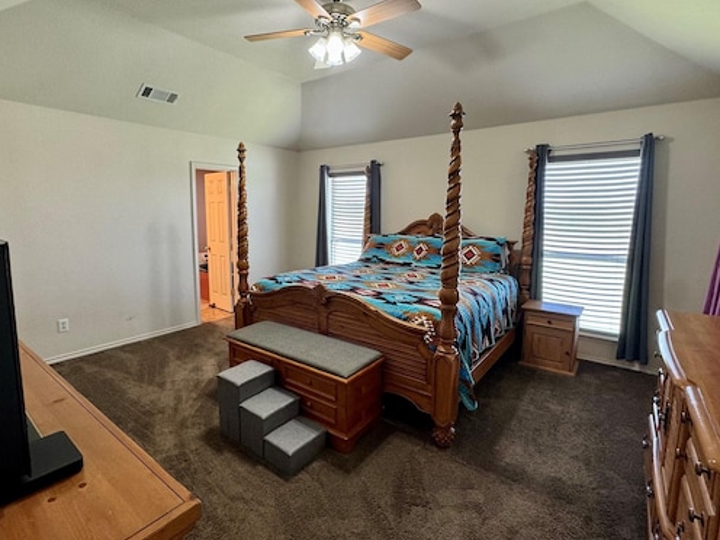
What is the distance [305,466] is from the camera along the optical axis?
219 centimetres

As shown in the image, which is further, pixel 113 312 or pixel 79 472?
pixel 113 312

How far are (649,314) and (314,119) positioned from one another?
4.15m

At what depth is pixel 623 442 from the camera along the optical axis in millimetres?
2642

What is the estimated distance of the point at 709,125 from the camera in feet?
10.9

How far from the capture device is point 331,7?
232cm

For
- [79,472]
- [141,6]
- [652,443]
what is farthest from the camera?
[141,6]

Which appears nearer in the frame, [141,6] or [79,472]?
[79,472]

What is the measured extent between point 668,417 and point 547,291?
2661 mm

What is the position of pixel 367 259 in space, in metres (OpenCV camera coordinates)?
(0.07, -0.14, 4.65)

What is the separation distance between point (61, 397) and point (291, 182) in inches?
192

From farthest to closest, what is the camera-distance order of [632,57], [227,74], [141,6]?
1. [227,74]
2. [632,57]
3. [141,6]

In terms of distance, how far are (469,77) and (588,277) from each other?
7.35 feet

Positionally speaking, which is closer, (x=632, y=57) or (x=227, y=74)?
(x=632, y=57)

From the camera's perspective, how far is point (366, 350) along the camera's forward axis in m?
2.58

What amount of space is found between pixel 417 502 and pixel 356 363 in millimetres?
776

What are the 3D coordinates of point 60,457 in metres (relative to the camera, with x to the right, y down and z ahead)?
(-0.70, 0.43, 0.83)

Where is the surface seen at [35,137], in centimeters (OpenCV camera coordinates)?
(-288, -118, 307)

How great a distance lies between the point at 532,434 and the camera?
2.66m

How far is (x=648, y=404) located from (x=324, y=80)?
14.0 ft

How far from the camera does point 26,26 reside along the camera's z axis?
2.42 metres

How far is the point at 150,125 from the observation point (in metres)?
3.82

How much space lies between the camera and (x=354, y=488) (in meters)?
2.06
